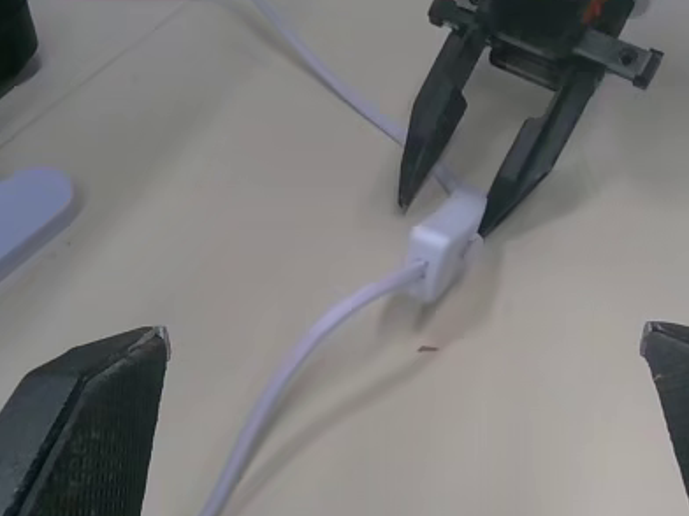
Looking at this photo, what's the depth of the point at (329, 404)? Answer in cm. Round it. 23 centimeters
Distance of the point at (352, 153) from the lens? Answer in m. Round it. 0.31 meters
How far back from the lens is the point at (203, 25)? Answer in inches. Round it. 16 inches
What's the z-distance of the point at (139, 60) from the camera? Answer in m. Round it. 0.38 meters
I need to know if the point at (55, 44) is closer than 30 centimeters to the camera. No
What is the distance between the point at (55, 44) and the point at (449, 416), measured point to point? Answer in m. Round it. 0.31 meters
